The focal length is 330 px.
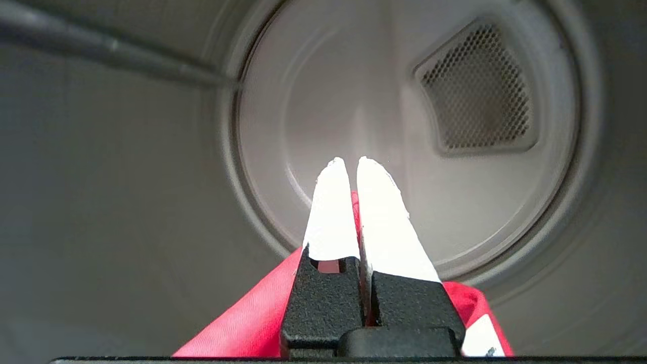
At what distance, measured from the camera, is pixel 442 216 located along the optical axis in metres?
0.605

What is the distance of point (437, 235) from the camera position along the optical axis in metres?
0.607

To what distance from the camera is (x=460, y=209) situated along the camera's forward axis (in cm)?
59.6

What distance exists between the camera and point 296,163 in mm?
680

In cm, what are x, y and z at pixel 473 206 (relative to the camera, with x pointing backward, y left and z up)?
(-59.1, -26.6, -4.5)

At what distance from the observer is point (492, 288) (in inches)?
22.19

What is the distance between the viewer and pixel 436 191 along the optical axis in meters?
0.607

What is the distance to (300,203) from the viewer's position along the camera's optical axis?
2.211ft

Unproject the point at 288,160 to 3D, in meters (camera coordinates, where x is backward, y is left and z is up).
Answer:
(-0.679, 0.075, 0.042)

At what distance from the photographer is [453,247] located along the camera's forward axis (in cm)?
60.0

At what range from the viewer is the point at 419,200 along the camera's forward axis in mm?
614

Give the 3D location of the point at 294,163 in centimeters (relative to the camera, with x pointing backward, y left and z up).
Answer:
(-68.0, 6.3, 3.6)
